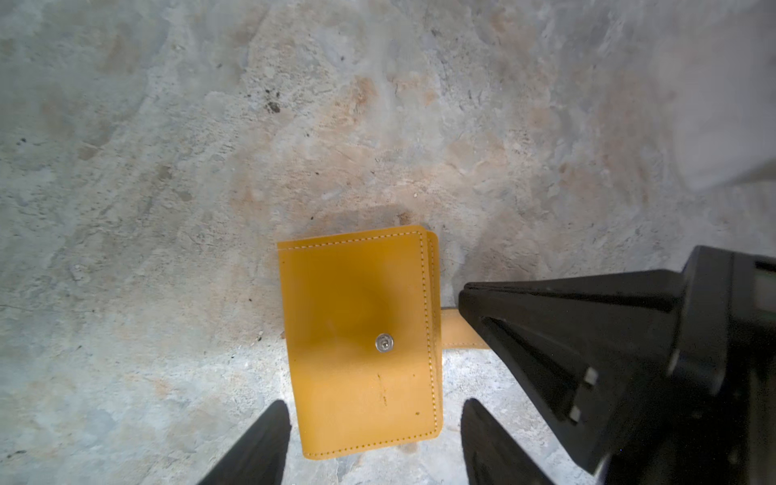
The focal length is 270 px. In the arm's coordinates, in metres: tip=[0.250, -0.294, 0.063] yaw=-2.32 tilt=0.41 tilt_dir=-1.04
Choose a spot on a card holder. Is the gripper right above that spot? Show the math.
Card holder: at (360, 336)
Spot straight below the gripper: (368, 363)
Error right in the image ≈ -0.003 m
Error up in the image ≈ 0.012 m
Image right, in the arm's axes = (cos(yaw), sin(yaw)) = (cos(-2.32), sin(-2.32)) = (-0.681, -0.732)
Image up, in the arm's axes = (-sin(yaw), cos(yaw)) = (0.732, -0.681)
Move = error right · image right + error up · image up = -0.003 · (-0.681, -0.732) + 0.012 · (0.732, -0.681) = (0.011, -0.006) m
Target = tip + move = (0.250, -0.294) + (0.011, -0.006) = (0.261, -0.300) m
Distance to move = √(0.011² + (-0.006)²) = 0.013 m
Lined up (within 0.02 m)? 0.013 < 0.02, so yes
